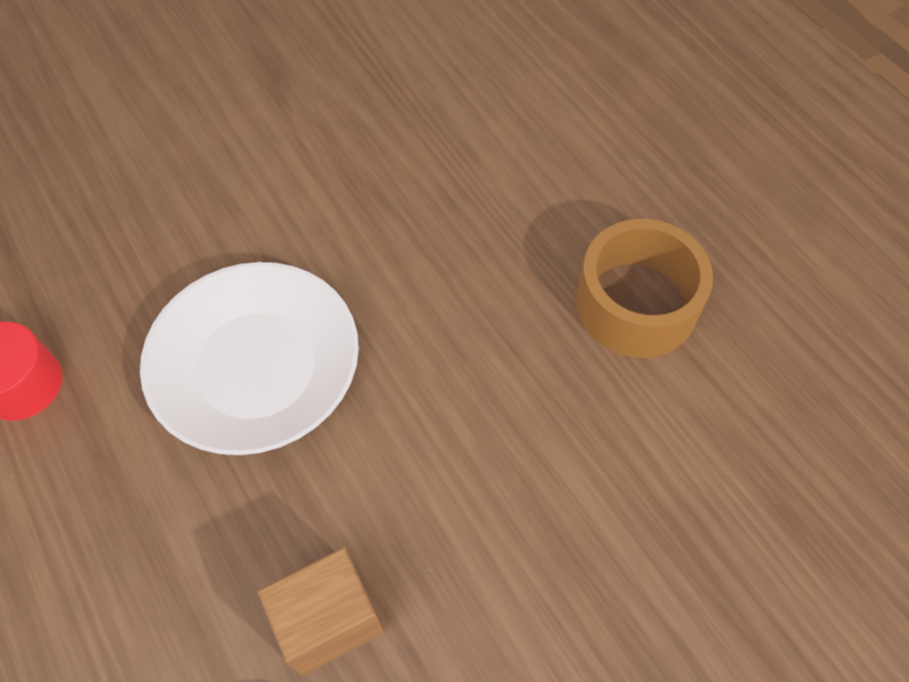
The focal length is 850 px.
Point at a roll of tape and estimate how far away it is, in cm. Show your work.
Position in the image: (660, 256)
Endpoints: (610, 349), (672, 225)
Apparent size = sqrt((672 - 610)^2 + (349 - 225)^2) = 139 px
Physical size ≈ 10.5 cm
Depth = focal length * physical size / apparent size = 850 * 10.5 / 139 = 64.2 cm
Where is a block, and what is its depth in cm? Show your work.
Position in the image: (320, 613)
Endpoints: (275, 635), (364, 591)
Apparent size = sqrt((364 - 275)^2 + (635 - 591)^2) = 99 px
Physical size ≈ 5.6 cm
Depth = focal length * physical size / apparent size = 850 * 5.6 / 99 = 48.1 cm
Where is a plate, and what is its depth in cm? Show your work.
Position in the image: (248, 358)
Endpoints: (150, 408), (347, 309)
Apparent size = sqrt((347 - 150)^2 + (408 - 309)^2) = 220 px
Physical size ≈ 15.8 cm
Depth = focal length * physical size / apparent size = 850 * 15.8 / 220 = 61.0 cm
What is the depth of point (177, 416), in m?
0.605
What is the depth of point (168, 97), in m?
0.776
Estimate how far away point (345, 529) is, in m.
0.583
